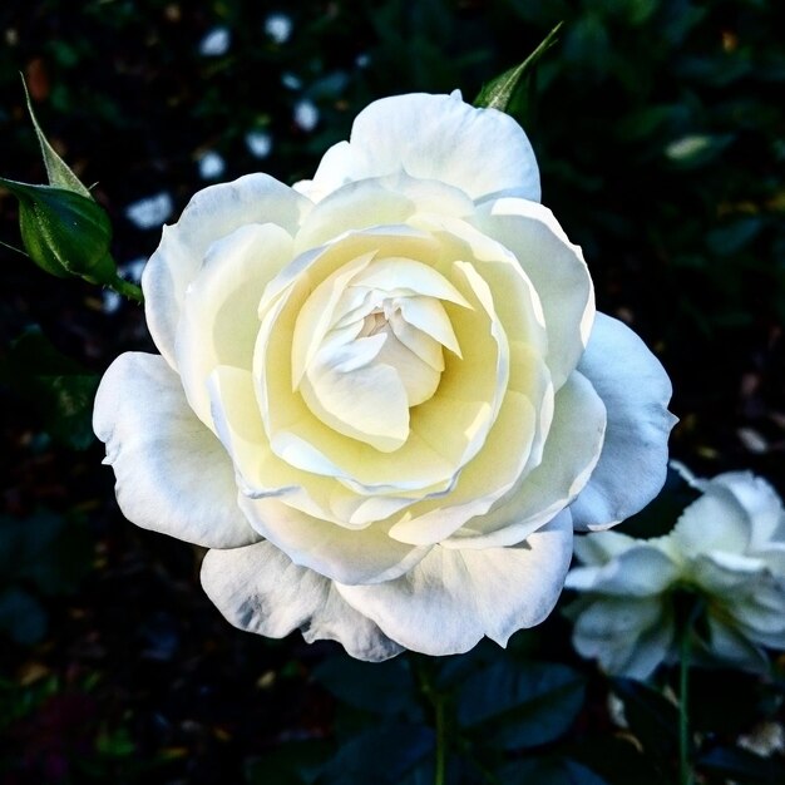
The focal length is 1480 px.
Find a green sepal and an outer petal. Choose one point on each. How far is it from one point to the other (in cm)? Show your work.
Green sepal: pixel (54, 159), depth ≈ 24.2 cm
Outer petal: pixel (433, 148), depth ≈ 22.8 cm
Offset across the image ≈ 6.1 cm
Depth offset = 24.2 - 22.8 = 1.4 cm
Distance = sqrt(offset across the image^2 + depth offset^2) = sqrt(6.1^2 + 1.4^2) = 6.3 cm
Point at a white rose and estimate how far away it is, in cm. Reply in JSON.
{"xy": [385, 390], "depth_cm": 22.4}
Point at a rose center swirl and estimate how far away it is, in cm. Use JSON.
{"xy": [375, 346], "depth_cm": 22.1}
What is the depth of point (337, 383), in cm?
22.1
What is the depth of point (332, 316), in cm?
22.1
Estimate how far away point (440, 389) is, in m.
0.237
